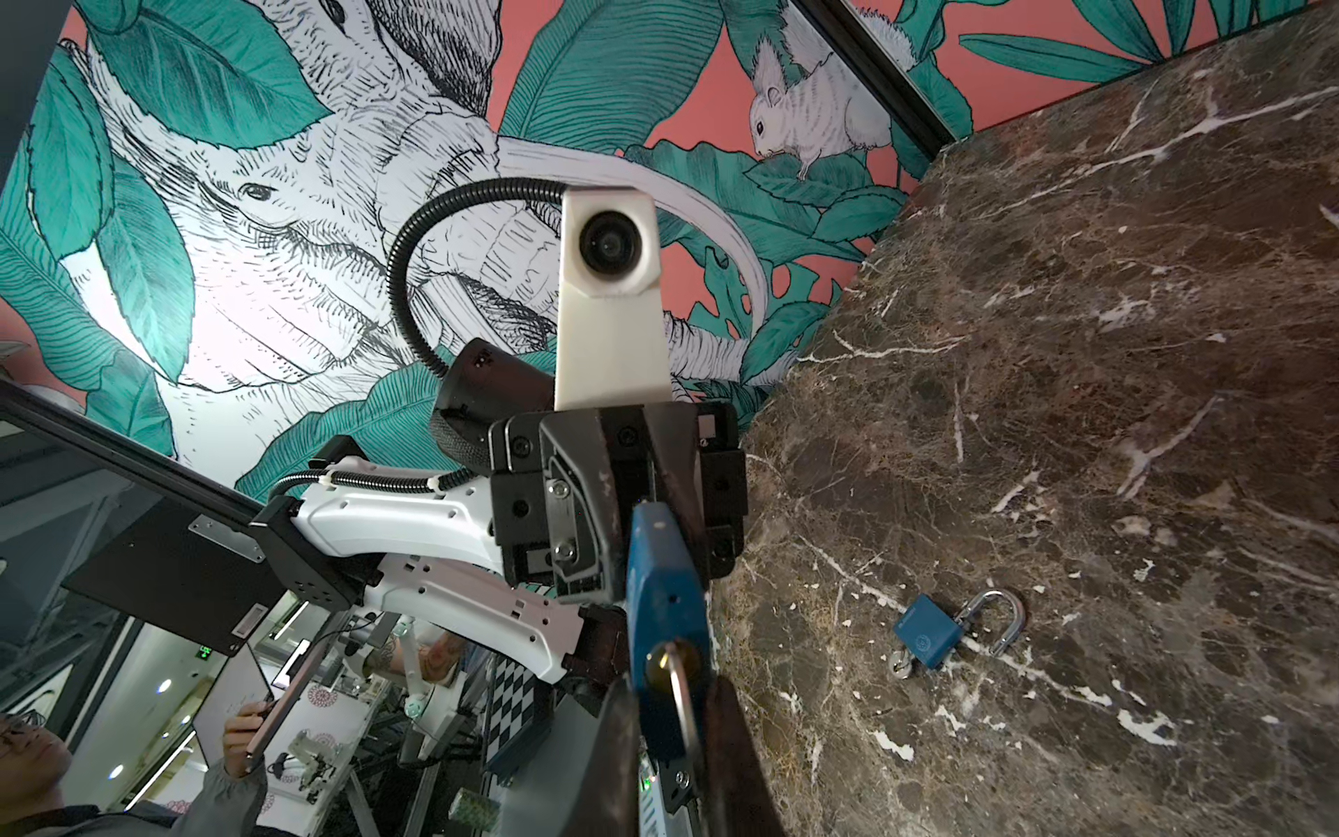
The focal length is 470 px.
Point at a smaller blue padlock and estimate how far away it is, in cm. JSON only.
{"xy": [927, 629], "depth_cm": 32.5}
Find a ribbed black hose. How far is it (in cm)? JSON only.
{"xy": [346, 478], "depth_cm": 36.9}
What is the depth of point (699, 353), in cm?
75.4
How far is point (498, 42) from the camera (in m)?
0.598
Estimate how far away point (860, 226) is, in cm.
74.5
